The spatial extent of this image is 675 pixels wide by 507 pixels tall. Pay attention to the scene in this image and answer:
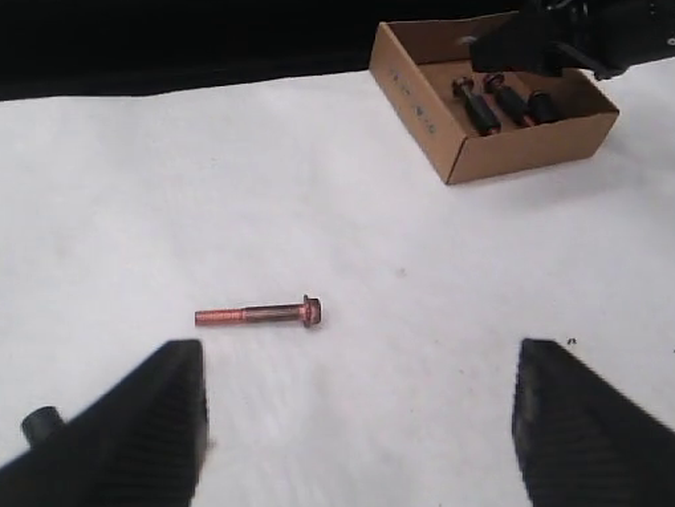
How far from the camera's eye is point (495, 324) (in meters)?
0.43

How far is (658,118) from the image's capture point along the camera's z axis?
0.60m

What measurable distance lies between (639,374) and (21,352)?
1.205 ft

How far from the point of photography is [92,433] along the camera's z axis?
3.40 inches

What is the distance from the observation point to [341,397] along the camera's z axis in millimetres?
378

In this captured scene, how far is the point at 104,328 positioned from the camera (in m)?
0.38

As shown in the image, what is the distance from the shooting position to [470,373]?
1.315ft

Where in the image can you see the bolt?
(257,313)

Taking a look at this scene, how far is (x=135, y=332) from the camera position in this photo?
38.3 cm

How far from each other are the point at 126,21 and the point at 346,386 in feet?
1.14

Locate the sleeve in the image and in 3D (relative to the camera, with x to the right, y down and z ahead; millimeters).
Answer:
(40,422), at (-142, 81, 328)

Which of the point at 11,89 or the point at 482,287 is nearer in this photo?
the point at 482,287

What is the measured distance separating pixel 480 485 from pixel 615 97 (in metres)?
0.42

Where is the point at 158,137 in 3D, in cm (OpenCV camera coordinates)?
(-13.2, -8.6, 48.3)

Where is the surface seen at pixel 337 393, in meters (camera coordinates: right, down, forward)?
(0.000, 0.079, 0.379)

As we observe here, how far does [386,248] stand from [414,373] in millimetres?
95

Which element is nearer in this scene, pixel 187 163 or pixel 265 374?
pixel 265 374

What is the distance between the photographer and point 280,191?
1.541ft

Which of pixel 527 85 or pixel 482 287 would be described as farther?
pixel 527 85
